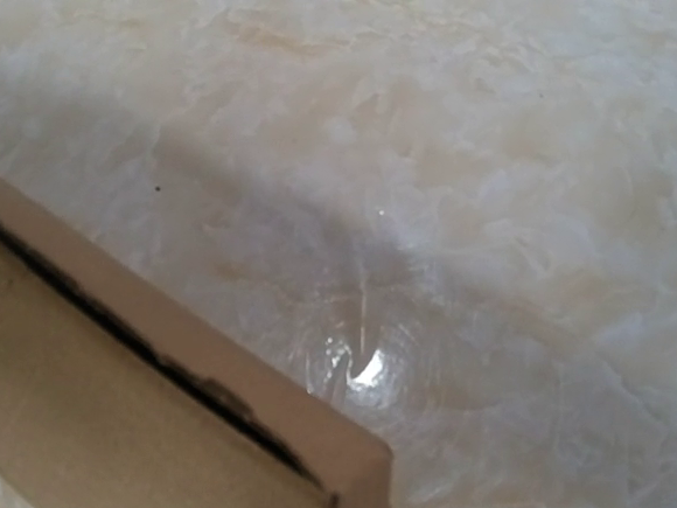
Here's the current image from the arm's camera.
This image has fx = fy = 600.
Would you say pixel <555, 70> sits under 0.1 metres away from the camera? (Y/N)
N
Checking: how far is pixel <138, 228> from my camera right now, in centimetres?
27.0
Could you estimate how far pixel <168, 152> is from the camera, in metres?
0.285
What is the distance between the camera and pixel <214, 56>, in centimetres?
30.9
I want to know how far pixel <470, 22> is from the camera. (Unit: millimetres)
298
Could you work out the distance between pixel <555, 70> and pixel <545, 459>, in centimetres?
18.4
